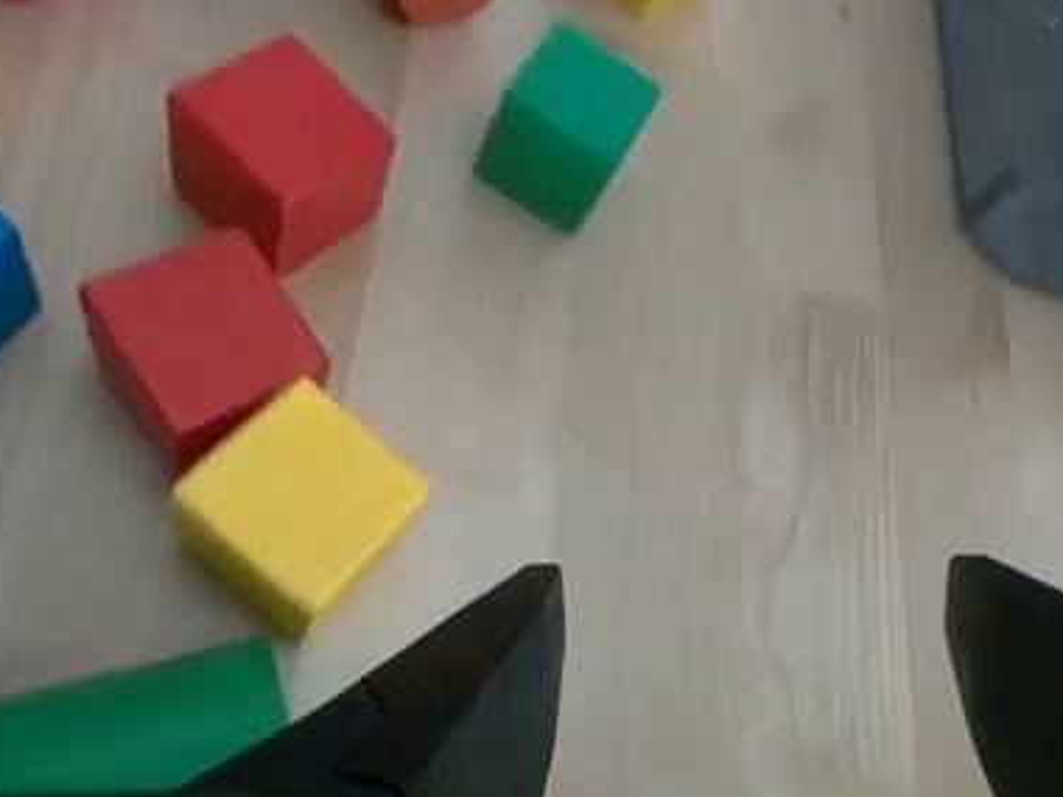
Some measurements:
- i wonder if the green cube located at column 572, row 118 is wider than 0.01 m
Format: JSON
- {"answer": true}
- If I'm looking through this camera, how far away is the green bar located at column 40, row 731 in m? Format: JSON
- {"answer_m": 0.127}
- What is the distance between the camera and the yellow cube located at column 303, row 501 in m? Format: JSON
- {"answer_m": 0.148}
